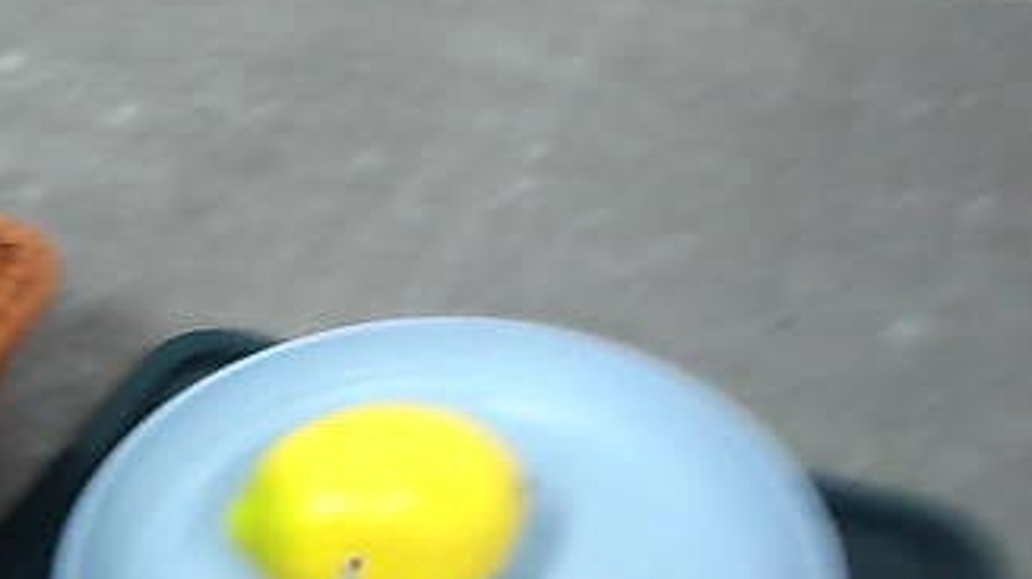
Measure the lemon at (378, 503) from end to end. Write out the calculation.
True size ~ 6.9 cm
Opposite edges: (254, 468), (516, 543)
Size in the image = sqrt((516 - 254)**2 + (543 - 468)**2) = 273 px
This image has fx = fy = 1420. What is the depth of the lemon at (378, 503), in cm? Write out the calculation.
Depth = focal length * true size / size in the image = 1420 * 6.9 / 273 = 35.9 cm
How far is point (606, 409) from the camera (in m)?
0.42
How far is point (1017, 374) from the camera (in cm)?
45.5
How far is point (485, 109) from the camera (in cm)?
60.6
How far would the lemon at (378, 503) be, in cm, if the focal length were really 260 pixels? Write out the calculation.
Depth = focal length * true size / size in the image = 260 * 6.9 / 273 = 6.6 cm
